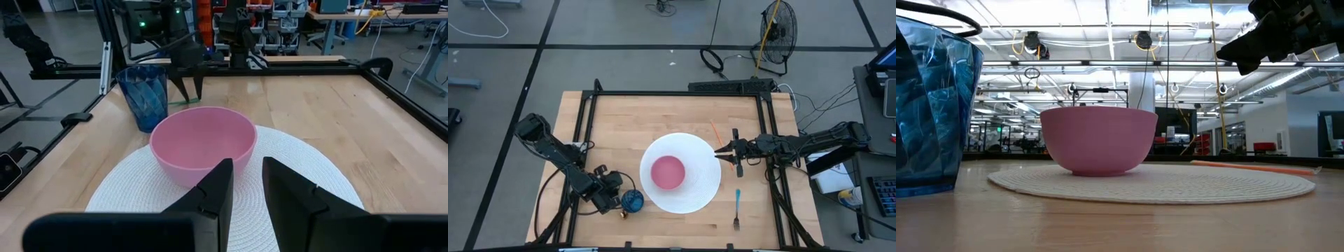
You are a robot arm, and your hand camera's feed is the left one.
Q1. Do we move right or left to line up with the cup at (x=148, y=97)?
A1. Measured against the claw, the cup at (x=148, y=97) lies left.

Q2. Is the cup at (x=148, y=97) beyond where the jaws end up after a 500 mm advance along their pointing direction? (yes/no)
A2. no

